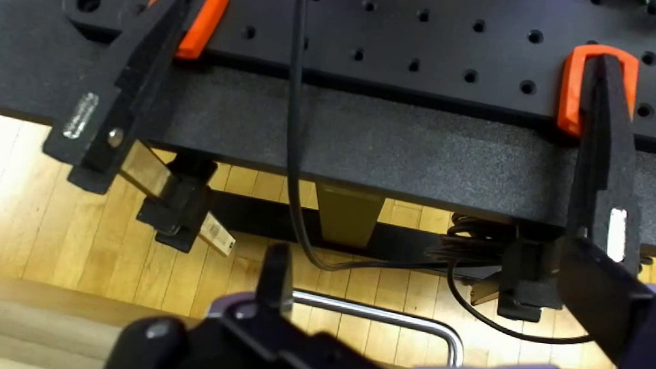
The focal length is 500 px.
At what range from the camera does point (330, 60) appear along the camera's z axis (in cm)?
22.7

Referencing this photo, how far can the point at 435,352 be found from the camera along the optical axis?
37.13 inches

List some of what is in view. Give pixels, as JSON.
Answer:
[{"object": "handle", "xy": [379, 313]}]

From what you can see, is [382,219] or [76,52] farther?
[382,219]

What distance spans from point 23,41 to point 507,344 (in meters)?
0.938

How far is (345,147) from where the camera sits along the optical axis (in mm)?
229

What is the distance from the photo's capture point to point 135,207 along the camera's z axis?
102.9 cm

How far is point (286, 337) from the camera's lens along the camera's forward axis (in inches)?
3.82

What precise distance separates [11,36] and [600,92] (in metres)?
0.271

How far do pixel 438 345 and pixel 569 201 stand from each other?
0.814 meters

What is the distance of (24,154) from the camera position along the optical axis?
1.065 metres

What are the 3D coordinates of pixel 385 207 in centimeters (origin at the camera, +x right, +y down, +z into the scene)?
(11.9, 4.7, 102.6)

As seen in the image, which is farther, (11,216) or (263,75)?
(11,216)

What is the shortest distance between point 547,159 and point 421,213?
0.803 m

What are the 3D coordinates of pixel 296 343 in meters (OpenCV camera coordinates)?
(-0.006, 0.030, 0.093)

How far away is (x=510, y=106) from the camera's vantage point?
8.63 inches

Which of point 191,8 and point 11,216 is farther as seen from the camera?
point 11,216

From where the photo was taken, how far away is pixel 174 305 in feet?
3.190
